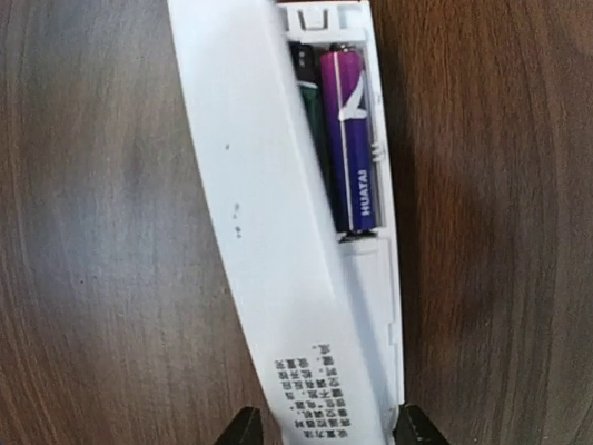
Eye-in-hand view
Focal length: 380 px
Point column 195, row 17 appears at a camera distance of 7.4cm.
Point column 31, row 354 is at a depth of 12.5cm.
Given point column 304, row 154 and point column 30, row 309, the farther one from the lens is point column 30, row 309.
